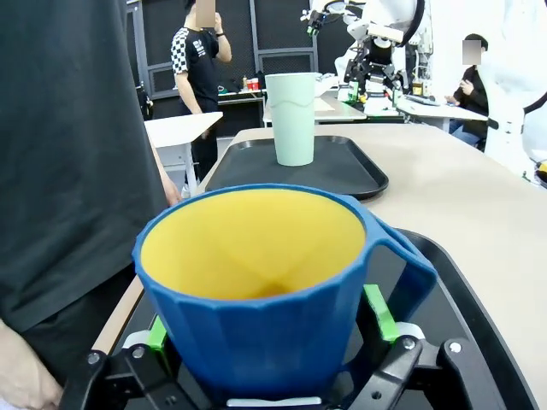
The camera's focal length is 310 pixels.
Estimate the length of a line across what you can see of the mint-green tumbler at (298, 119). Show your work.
Actual size ≈ 7.1 cm
Edge pixels: (272, 119), (314, 119)
Apparent size = 314 − 272 = 42 px
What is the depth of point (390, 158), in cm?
55.3
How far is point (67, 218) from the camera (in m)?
0.265
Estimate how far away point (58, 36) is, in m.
0.218
